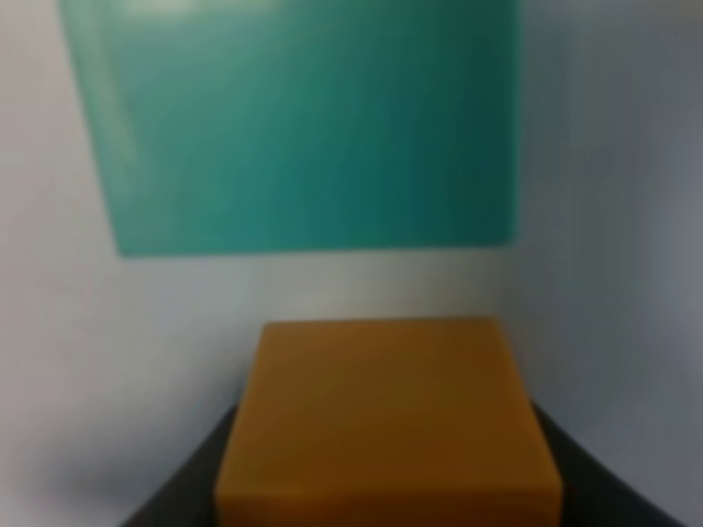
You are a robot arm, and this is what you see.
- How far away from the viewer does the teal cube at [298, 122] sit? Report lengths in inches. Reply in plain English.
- The teal cube at [298, 122] has a depth from the camera of 4.1 inches.
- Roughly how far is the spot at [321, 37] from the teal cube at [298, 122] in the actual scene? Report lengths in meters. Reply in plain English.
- A string stretched from the spot at [321, 37] to the teal cube at [298, 122] would measure 0.013 meters.
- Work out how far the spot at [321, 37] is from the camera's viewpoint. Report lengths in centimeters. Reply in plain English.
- Seen from the camera, the spot at [321, 37] lies at a depth of 10.0 centimeters.
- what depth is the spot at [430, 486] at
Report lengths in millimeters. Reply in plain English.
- The spot at [430, 486] lies at roughly 90 millimeters from the camera.
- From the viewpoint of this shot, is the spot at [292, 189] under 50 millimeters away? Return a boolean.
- false
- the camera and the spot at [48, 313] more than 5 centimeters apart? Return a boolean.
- true
